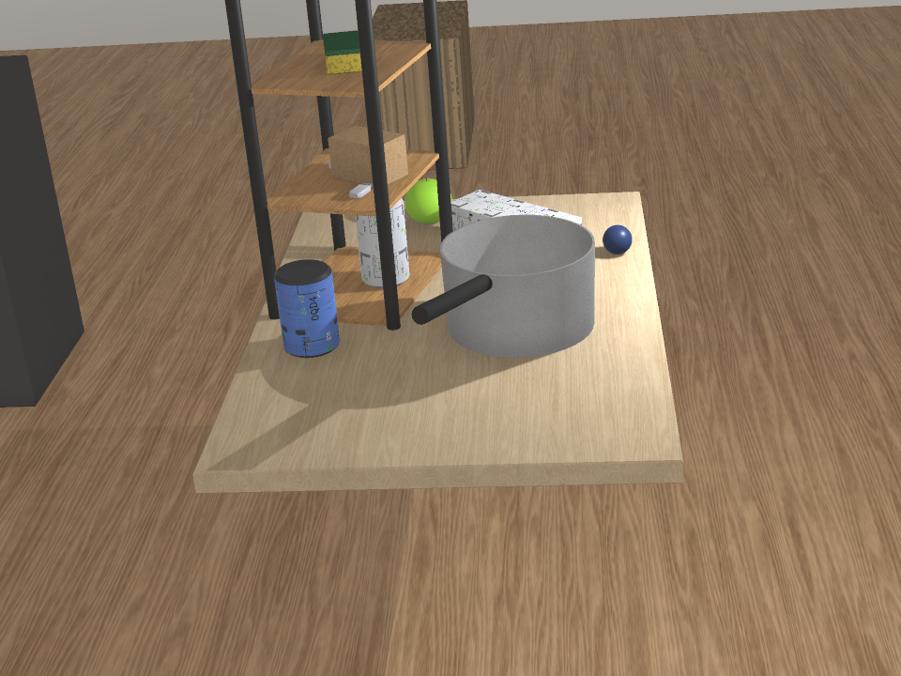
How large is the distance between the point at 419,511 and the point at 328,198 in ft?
3.877

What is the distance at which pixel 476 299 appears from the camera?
68.64 inches

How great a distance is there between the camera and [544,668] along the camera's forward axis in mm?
2431

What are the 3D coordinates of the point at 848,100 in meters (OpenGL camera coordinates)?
(1.456, 0.866, -5.090)

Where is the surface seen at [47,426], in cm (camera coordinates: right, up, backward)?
(-96.0, -21.1, -331.8)

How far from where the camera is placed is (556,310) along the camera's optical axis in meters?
1.742

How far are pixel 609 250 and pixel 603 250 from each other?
0.031 metres

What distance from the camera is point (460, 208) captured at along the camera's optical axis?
2050mm

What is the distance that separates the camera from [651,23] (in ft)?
20.524

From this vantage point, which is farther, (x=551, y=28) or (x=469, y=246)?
(x=551, y=28)

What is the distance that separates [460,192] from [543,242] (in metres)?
2.651

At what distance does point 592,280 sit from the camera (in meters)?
1.786

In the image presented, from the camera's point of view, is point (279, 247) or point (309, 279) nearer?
point (309, 279)

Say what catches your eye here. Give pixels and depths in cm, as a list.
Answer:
- USB stick (360, 191): 184.0 cm
- pot (521, 299): 172.4 cm

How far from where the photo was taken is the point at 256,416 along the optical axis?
1.673 meters

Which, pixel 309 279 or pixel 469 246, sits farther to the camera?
pixel 469 246

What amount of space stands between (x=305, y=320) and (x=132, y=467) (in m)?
1.486

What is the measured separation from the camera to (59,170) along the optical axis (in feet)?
16.358
